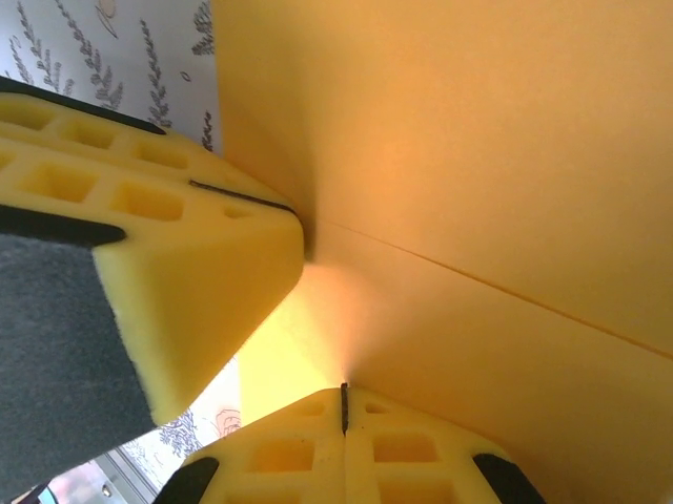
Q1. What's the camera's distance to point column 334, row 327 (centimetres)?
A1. approx. 8.9 cm

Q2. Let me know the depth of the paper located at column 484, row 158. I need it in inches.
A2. approx. 2.3 in

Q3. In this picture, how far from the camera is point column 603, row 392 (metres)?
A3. approx. 0.059 m

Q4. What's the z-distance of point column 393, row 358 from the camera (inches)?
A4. approx. 3.2 in

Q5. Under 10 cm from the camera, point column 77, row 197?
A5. yes

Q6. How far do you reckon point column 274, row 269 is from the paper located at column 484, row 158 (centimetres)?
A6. approx. 4.1 cm

